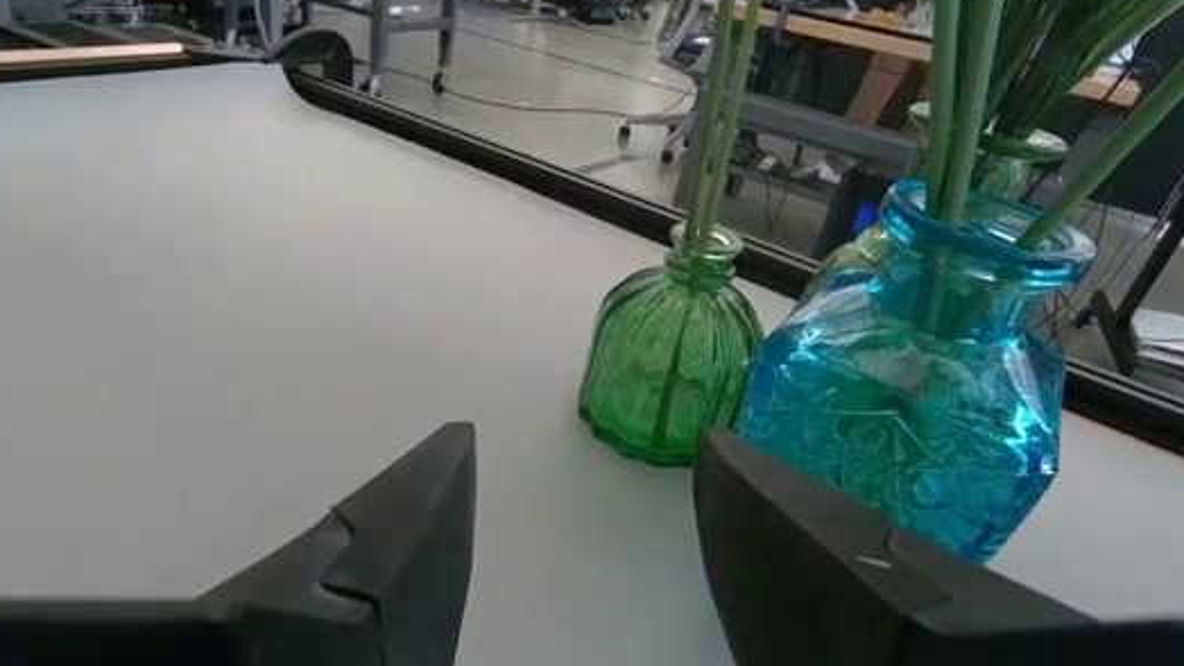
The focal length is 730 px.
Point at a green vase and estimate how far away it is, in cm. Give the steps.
Position in the image: (678, 329)
Edges: (635, 458), (706, 246)
Apparent size = sqrt((706 - 635)**2 + (458 - 246)**2) = 224 px
Real size ~ 8.2 cm
Depth = focal length * real size / apparent size = 730 * 8.2 / 224 = 26.7 cm
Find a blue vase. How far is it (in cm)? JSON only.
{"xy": [904, 397], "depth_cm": 16.4}
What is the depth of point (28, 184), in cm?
38.4
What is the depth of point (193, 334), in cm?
29.5
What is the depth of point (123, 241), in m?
0.350
